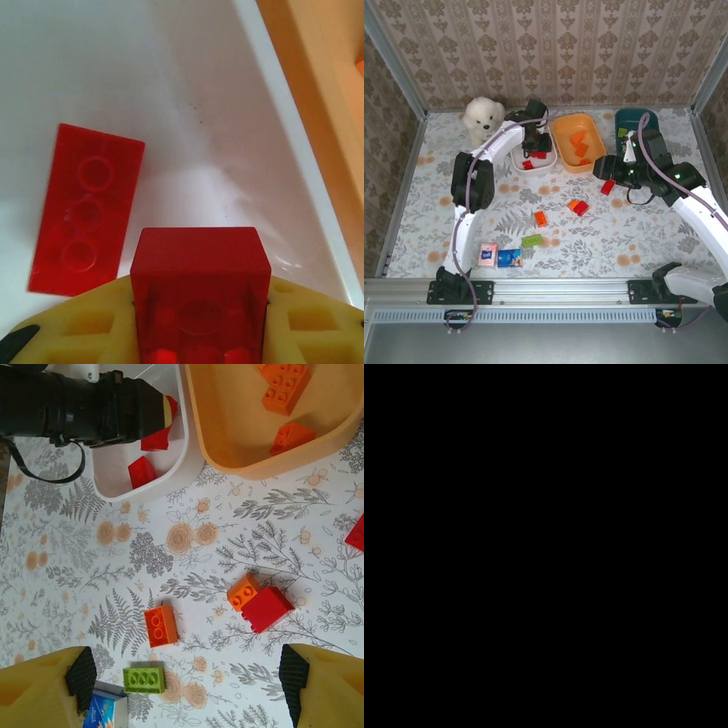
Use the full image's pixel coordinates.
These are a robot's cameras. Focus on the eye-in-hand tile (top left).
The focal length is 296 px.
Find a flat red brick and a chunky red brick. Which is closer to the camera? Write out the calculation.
Flat red brick: at (85, 209), depth ~ 10.9 cm
Chunky red brick: at (199, 274), depth ~ 6.7 cm
Depths: 6.7 < 10.9
Closer: chunky red brick
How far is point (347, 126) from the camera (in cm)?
8.1
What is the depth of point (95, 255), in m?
0.112
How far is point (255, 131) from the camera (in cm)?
9.7
